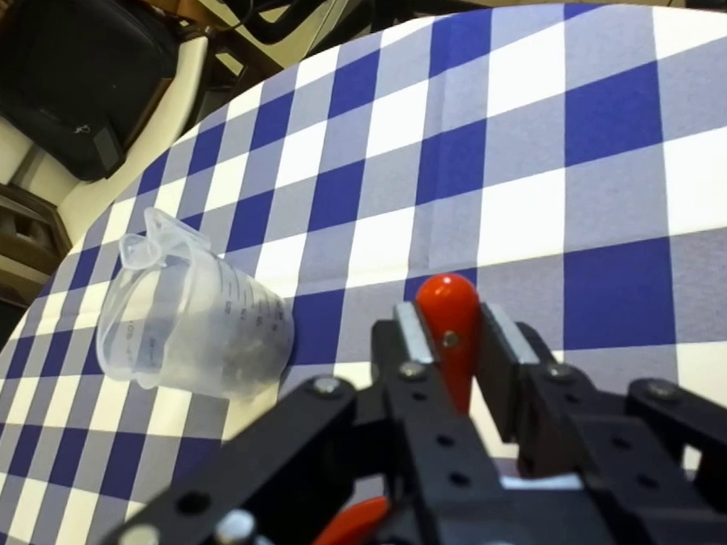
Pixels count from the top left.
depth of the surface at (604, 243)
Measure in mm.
Roughly 253mm.

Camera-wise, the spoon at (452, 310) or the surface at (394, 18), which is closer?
The spoon at (452, 310) is the nearer one.

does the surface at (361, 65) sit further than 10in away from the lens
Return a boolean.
true

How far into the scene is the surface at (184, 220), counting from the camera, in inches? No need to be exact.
The depth is 19in.

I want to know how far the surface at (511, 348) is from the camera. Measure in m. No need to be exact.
I'd say 0.15m.

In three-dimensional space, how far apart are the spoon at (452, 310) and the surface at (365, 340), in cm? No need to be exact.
roughly 15cm

